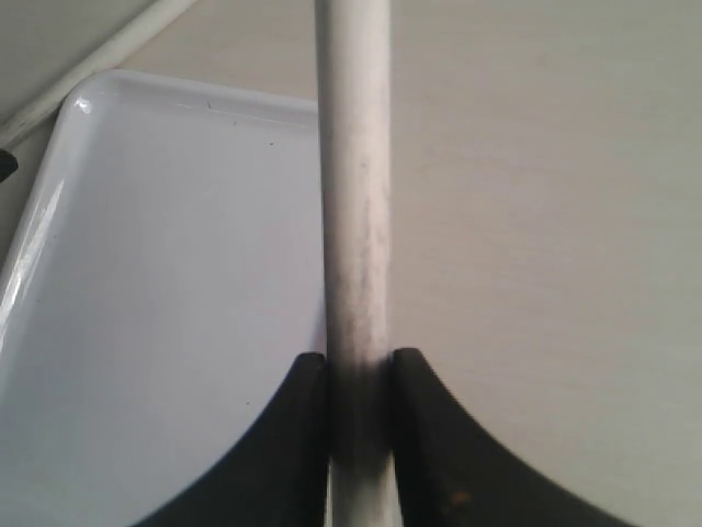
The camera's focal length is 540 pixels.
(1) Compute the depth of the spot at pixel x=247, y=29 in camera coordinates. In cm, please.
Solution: 34.3
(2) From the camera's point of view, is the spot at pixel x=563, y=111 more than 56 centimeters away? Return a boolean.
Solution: false
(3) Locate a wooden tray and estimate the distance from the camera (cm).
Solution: wooden tray not found
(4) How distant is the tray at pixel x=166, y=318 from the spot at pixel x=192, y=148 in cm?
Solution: 10.1
